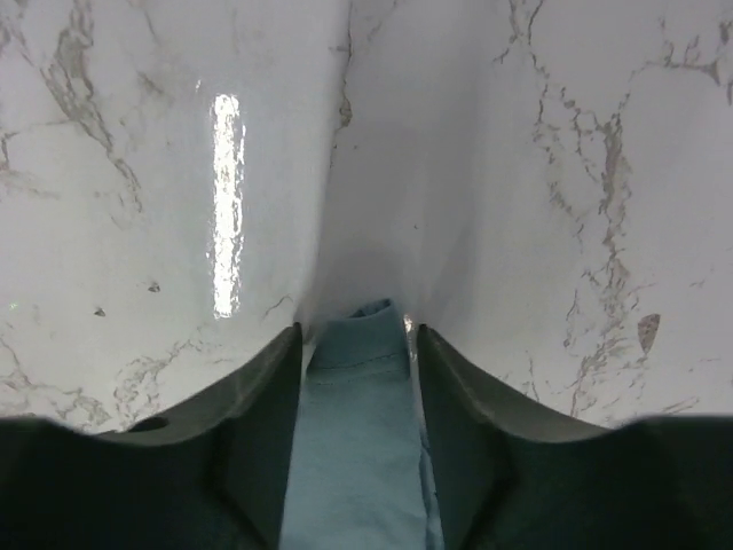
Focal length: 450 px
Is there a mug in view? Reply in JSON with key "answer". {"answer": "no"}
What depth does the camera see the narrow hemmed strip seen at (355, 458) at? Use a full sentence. The picture puts the narrow hemmed strip seen at (355, 458) at a depth of 0.160 m.
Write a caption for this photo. A gripper's two dark fingers close around a piece of blue-grey fabric over a white marbled surface.
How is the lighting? The lighting is somewhat dim, with a bright elongated reflection on the glossy surface.
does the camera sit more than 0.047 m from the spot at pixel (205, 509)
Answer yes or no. yes
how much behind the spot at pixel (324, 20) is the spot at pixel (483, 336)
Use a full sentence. The depth gap between the spot at pixel (324, 20) and the farther spot at pixel (483, 336) is 0.040 m.
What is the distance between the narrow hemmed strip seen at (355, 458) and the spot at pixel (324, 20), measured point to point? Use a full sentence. Measured in 3D, the distance from the narrow hemmed strip seen at (355, 458) to the spot at pixel (324, 20) is 0.139 m.
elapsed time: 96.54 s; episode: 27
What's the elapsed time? 96.54 s
